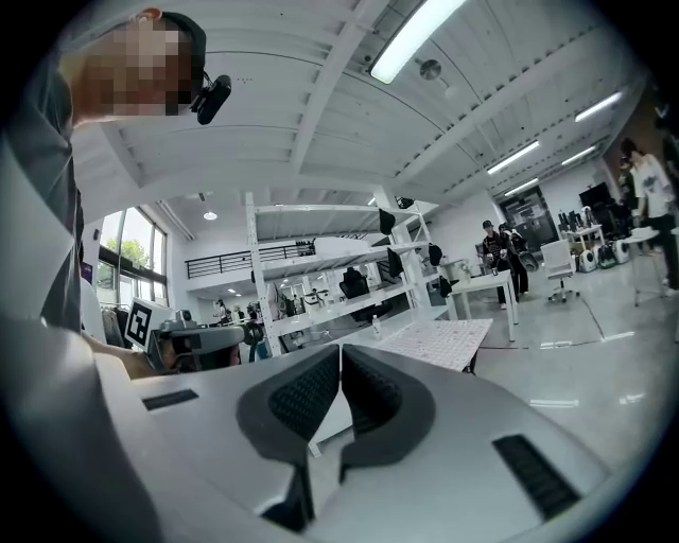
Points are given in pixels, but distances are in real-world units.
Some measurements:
**what is distance between the point at (345,141) and the point at (398,319)
Reply in plain English.**
Straight-line distance, the point at (345,141) to the point at (398,319): 2.28 m.

**I'd like to know the distance between the point at (326,169) and the point at (448,191). Use a full sentence.**
The direct distance between the point at (326,169) and the point at (448,191) works out to 3.41 m.

**Would you say the point at (463,281) lies more than 1.4 m from where the camera is?**
yep

**Tell me how far into the scene the point at (326,169) sits, measured from the camera. Tell me briefly.**
The point at (326,169) is at a depth of 2.02 m.

**Between the point at (425,312) and the point at (315,221), which is nearer the lens? Use a full sentence.**
Weighing the point at (315,221) against the point at (425,312) for camera distance, the nearer is the point at (315,221).

**How far would I have to move to get from the point at (463,281) to the point at (315,221) in a straight line? Use a full sentence.**
The vector from the point at (463,281) to the point at (315,221) has a length of 2.22 m.

**Between the point at (345,141) and the point at (448,191), how much farther out is the latter? Use a full sentence.**
Compared with the point at (345,141), the point at (448,191) is farther from the lens by 1.80 m.

**Distance of the point at (398,319) from the lens? Use a full sentence.**
Looking through the camera, the point at (398,319) is about 1.79 m away.

